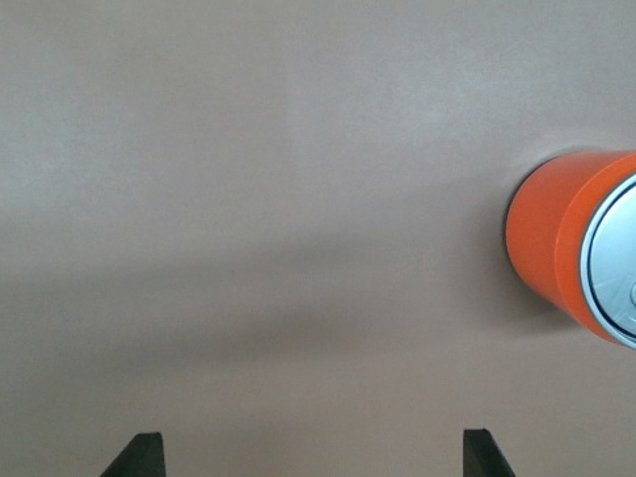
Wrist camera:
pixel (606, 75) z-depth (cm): 55.9
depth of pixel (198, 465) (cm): 69.9
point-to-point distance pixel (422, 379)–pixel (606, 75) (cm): 42.4
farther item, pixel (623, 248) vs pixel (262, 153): pixel (262, 153)
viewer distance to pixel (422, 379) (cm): 64.4
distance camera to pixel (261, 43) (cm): 59.4
